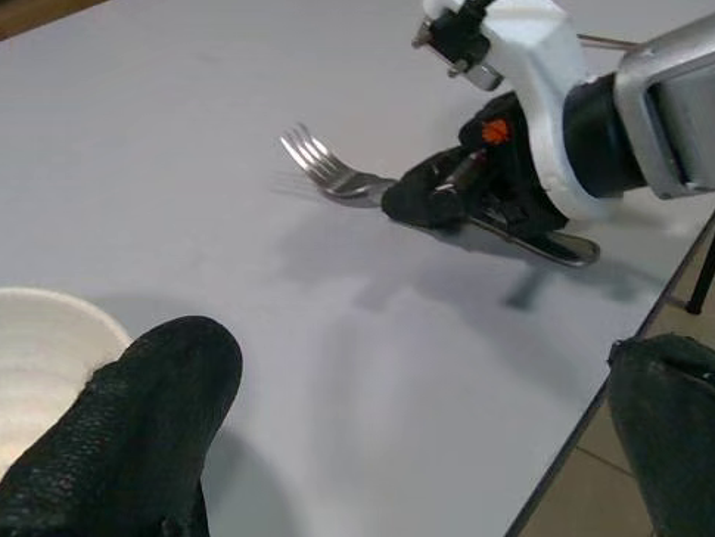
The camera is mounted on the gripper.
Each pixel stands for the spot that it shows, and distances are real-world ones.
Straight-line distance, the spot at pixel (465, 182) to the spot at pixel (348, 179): 4.0 inches.
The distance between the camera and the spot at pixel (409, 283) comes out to 10.9 inches.
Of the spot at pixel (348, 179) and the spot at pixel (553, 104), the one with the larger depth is the spot at pixel (348, 179).
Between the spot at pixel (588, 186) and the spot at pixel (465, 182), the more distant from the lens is the spot at pixel (465, 182).
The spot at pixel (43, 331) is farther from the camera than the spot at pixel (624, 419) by 4.4 inches.
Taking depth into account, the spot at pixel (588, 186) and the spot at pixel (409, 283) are 3.6 inches apart.
